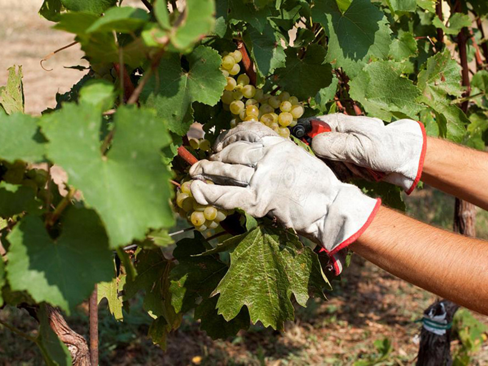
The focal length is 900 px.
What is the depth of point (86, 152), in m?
0.807
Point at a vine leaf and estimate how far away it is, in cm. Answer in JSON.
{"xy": [116, 169], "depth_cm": 81.0}
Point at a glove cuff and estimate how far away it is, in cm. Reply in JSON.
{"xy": [346, 221], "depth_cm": 116.4}
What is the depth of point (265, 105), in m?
1.220
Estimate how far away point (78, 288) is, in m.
0.857
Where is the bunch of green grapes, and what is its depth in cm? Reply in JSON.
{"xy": [257, 100], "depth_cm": 122.2}
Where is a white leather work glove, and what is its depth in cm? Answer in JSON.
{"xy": [283, 187], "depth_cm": 114.6}
